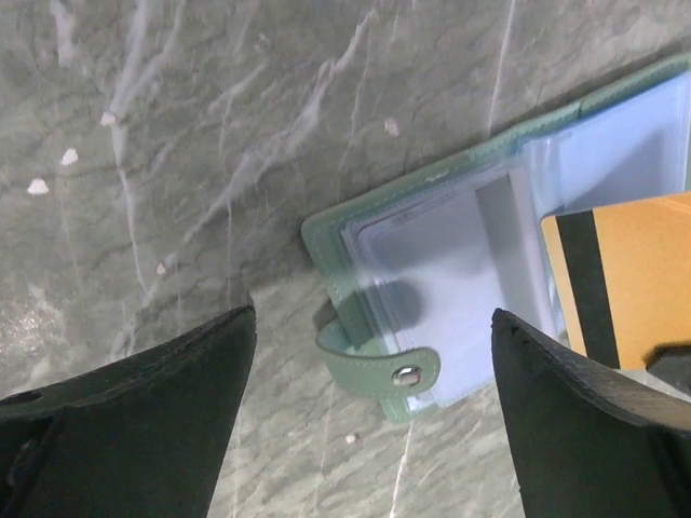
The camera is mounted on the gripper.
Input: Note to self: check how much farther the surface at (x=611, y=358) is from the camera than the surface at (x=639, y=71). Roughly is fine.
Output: 3cm.
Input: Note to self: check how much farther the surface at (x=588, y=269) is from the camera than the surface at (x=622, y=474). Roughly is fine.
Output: 11cm.
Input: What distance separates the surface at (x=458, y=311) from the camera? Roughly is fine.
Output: 17cm.
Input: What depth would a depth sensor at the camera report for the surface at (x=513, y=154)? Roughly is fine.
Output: 15cm.
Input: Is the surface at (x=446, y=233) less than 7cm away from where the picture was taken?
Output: Nope.
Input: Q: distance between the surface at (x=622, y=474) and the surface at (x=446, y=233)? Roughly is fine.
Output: 10cm.
